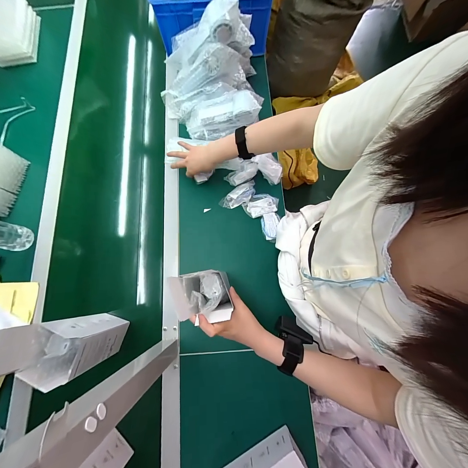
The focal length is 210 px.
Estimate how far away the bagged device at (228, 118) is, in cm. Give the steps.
Edges: (185, 126), (262, 100)
Actual size: about 22.2 cm
Apparent size = sqrt((262 - 185)^2 + (126 - 100)^2) = 81 px
Distance from the camera = focal length * actual size / apparent size = 210 * 22.2 / 81 = 57.6 cm
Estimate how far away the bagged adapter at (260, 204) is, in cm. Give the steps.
Edges: (243, 210), (278, 199)
Actual size: about 10.1 cm
Apparent size = sqrt((278 - 243)^2 + (210 - 199)^2) = 37 px
Distance from the camera = focal length * actual size / apparent size = 210 * 10.1 / 37 = 57.3 cm
